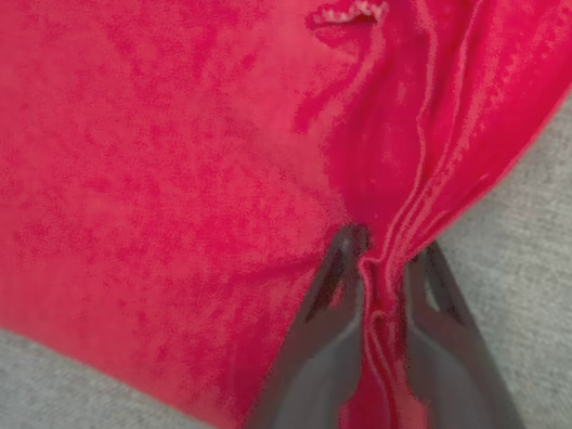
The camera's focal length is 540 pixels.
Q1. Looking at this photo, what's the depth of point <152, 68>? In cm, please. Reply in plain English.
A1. The estimated depth of point <152, 68> from the camera is 10.6 centimeters.

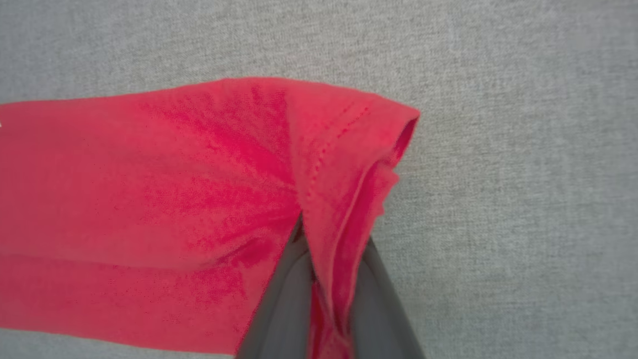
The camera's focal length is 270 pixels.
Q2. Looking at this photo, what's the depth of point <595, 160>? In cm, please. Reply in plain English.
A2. The estimated depth of point <595, 160> from the camera is 10.7 centimeters.

